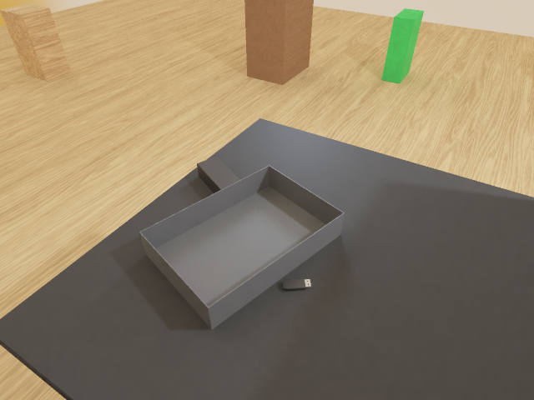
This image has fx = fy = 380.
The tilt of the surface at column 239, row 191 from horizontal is 90 deg.
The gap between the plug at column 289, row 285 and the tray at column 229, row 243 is 0.8 cm.
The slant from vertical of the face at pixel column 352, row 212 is 90 deg.
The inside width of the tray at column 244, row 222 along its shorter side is 19.3 cm.
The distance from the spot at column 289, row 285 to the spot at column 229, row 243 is 14.2 cm.
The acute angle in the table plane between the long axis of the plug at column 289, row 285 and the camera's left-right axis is 5 deg.
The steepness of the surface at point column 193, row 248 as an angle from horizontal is 0 deg.
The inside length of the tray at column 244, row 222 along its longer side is 28.6 cm.
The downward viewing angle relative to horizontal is 40 deg.
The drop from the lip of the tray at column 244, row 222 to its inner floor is 5.2 cm.
